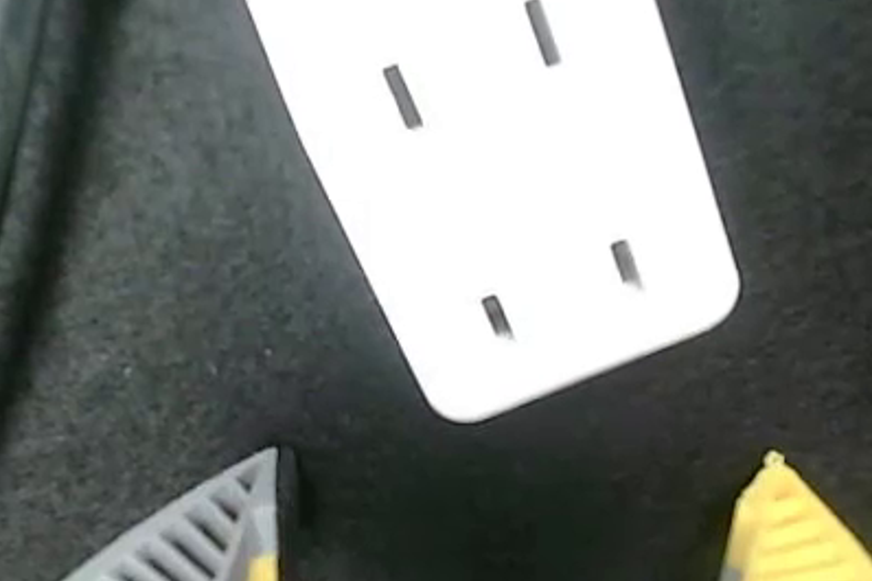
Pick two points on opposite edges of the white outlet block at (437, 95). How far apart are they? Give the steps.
Actual size ≈ 3.0 cm
Opposite edges: (305, 148), (657, 9)
Size in the image = √((657 − 305)² + (148 − 9)²) = 378 px
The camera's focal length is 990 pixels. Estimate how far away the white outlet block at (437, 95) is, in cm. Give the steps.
Distance = focal length × actual size ÷ size in the image = 990 × 3.0 ÷ 378 = 7.9 cm
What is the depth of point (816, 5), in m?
0.10
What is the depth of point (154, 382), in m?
0.11
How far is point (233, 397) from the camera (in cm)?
11.2
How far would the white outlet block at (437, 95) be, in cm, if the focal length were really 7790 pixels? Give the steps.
Distance = focal length × actual size ÷ size in the image = 7790 × 3.0 ÷ 378 = 61.8 cm
